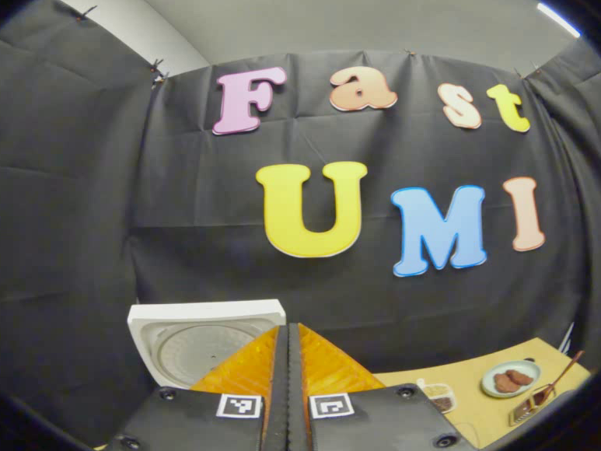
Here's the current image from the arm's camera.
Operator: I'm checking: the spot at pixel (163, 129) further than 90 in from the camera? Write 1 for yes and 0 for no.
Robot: 0
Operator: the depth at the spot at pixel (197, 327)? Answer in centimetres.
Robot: Its depth is about 33 cm.
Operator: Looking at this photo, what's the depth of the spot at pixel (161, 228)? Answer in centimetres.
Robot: 83 cm, roughly.
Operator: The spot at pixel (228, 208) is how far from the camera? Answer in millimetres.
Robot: The camera is 835 mm from the spot at pixel (228, 208).
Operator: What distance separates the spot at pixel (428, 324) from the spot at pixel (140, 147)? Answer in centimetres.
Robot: Estimated: 140 cm.
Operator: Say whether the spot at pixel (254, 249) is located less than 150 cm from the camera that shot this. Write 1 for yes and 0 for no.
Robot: 1
